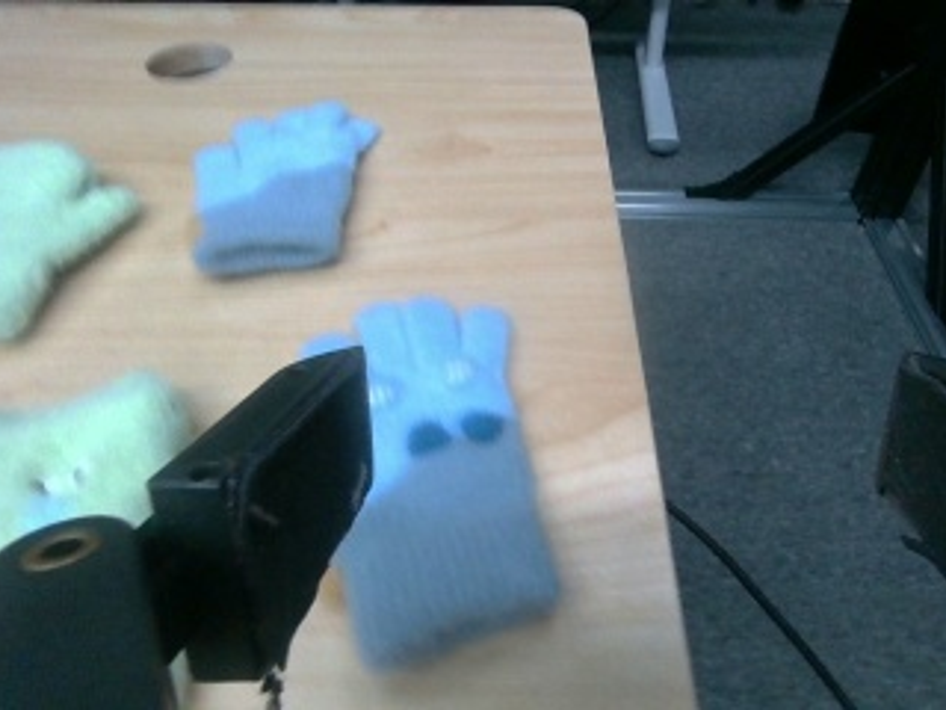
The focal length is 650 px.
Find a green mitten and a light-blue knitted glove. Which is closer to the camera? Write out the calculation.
Green mitten: at (28, 214), depth ≈ 26.2 cm
Light-blue knitted glove: at (273, 176), depth ≈ 29.7 cm
Depths: 26.2 < 29.7
Closer to the camera: green mitten
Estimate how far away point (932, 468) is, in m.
0.082
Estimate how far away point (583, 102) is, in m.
0.372
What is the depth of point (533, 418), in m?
0.226
